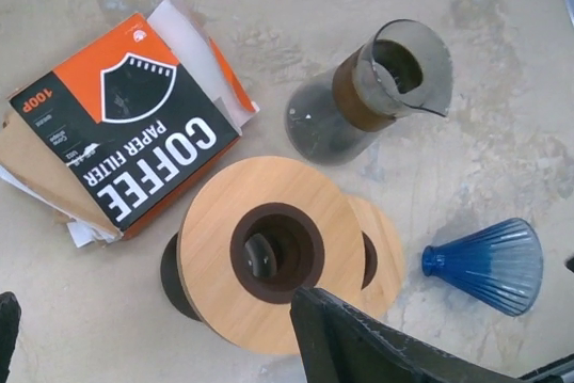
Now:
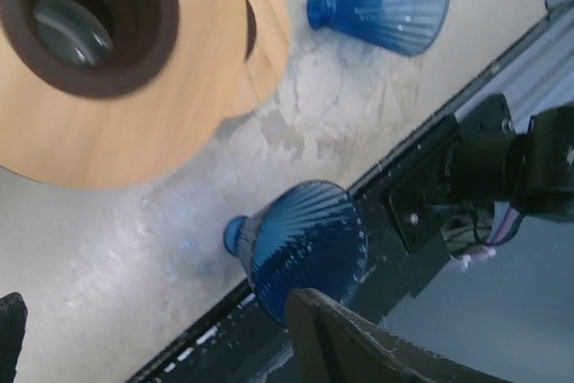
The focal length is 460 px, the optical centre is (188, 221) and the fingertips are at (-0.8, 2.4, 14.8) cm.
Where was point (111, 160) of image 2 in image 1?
[264, 339]
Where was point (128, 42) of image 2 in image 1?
[288, 274]
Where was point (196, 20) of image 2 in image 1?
[331, 272]
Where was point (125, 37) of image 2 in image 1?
[287, 270]
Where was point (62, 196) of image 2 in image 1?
[208, 347]
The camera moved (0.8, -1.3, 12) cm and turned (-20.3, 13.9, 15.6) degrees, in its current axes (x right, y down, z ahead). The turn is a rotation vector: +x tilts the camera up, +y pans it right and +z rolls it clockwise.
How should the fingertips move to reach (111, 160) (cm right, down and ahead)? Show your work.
In image 1: (264, 339)
Lens distortion: small
Without the rotation = (264, 339) rotated by (20.3, -13.9, -15.6) degrees = (157, 165)
Shift in x = 157 - 111 = 46 px
Pixels from centre = 157 - 188 = -31 px
Depth = (focal length × move right - pixels from centre × move ahead) / shift = (460 × 0.8 - (-31) × 12) / 46 = (368 - (-372)) / 46 = 740 / 46 = 16.1 cm
Right of the camera = (x - centre x) × depth / focal length = (111 - 188) × 16.1 / 460 = -2.7 cm
Down from the camera = (y - centre y) × depth / focal length = (160 - 221) × 16.1 / 460 = -2.1 cm
Offset = (right, down, depth) - fingertips = (-2.7, -2.1, 16.1) - (-0.8, 2.4, 14.8) = (-1.9, -4.5, 1.3) cm
Between the fingers? no
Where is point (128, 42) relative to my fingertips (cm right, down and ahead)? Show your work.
In image 1: (288, 274)
Lens distortion: small
Without the rotation = (288, 274) rotated by (20.3, -13.9, -15.6) degrees = (164, 96)
Shift in y = 96 - 42 = 54 px
Pixels from centre = 96 - 221 = -125 px
Depth = (focal length × move down - pixels from centre × move ahead) / shift = (460 × (-1.3) - (-125) × 12) / 54 = (-598 - (-1500)) / 54 = 902 / 54 = 16.7 cm
Right of the camera = (x - centre x) × depth / focal length = (128 - 188) × 16.7 / 460 = -2.2 cm
Down from the camera = (y - centre y) × depth / focal length = (42 - 221) × 16.7 / 460 = -6.5 cm
Offset = (right, down, depth) - fingertips = (-2.2, -6.5, 16.7) - (-0.8, 2.4, 14.8) = (-1.4, -8.9, 1.9) cm
Between the fingers? no
